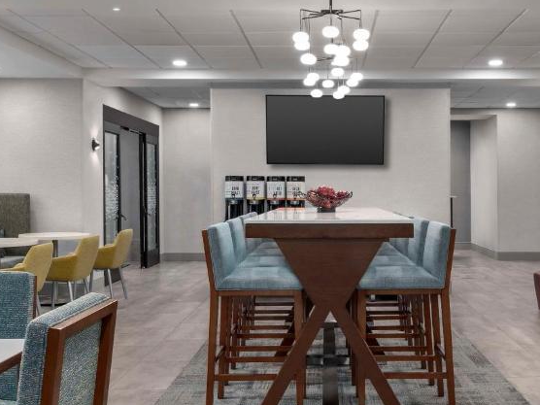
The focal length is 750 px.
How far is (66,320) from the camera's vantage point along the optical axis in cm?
159

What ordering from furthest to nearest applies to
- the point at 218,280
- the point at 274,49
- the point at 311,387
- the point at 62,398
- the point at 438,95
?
the point at 438,95, the point at 274,49, the point at 311,387, the point at 218,280, the point at 62,398

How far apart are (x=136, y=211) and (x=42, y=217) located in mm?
3059

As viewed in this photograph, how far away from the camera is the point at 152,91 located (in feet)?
38.5

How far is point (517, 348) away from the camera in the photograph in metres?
5.68

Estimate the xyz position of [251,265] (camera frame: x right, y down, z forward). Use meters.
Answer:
(-0.12, 0.40, 4.82)

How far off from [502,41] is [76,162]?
17.3ft

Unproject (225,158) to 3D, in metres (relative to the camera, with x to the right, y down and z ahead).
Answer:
(-0.60, -0.59, 10.47)

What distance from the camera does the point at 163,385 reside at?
15.5 ft

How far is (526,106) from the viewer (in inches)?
516

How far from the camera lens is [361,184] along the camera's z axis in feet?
33.8

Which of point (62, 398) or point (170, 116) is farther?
point (170, 116)

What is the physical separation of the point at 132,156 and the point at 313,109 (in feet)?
12.1

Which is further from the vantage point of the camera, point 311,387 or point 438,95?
point 438,95

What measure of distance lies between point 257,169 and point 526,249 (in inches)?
231

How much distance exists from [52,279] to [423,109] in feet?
17.7

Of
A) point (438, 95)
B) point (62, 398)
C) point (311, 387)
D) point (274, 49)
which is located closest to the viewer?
point (62, 398)

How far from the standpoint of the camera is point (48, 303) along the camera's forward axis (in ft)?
28.9

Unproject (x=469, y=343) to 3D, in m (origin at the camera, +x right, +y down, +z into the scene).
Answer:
(1.61, 1.13, 5.92)

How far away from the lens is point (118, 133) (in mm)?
11634

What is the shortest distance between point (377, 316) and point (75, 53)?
515cm

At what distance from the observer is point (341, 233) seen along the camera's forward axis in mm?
3477

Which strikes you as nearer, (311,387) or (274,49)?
(311,387)
